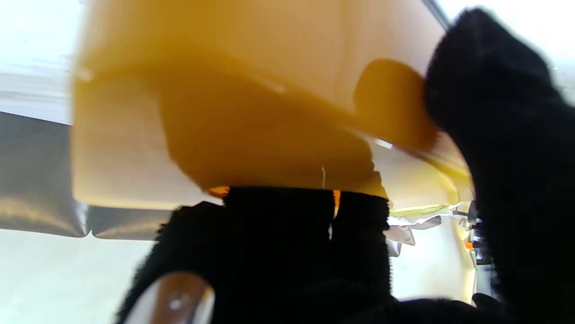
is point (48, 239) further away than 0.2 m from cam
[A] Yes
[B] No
A
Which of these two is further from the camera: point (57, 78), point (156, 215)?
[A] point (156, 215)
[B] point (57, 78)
A
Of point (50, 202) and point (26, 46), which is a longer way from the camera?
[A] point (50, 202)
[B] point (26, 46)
A
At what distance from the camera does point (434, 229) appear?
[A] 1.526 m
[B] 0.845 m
B
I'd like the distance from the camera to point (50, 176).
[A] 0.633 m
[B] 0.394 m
B
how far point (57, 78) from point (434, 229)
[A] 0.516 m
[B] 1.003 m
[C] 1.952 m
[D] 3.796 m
B
